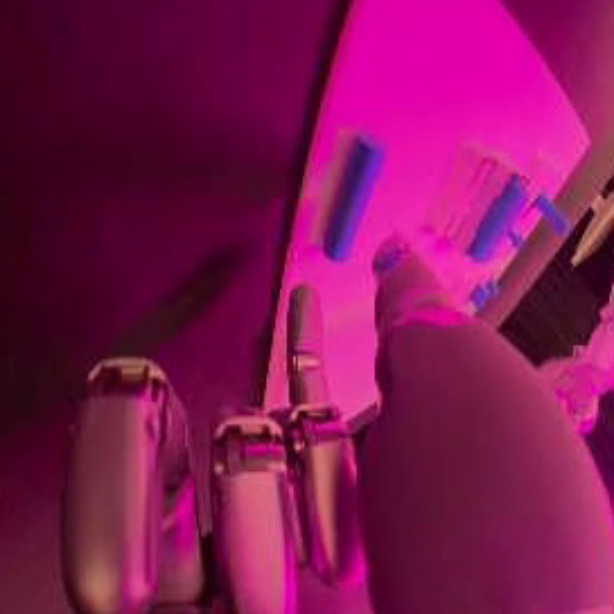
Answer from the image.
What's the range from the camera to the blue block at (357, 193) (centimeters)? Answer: 12.9 centimeters
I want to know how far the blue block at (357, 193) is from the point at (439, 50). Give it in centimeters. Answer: 6.9 centimeters
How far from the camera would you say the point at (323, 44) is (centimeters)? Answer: 10.3 centimeters
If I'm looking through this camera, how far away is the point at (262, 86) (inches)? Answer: 4.1 inches
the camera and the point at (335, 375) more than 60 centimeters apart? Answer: nope
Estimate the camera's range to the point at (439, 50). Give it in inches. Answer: 4.6 inches
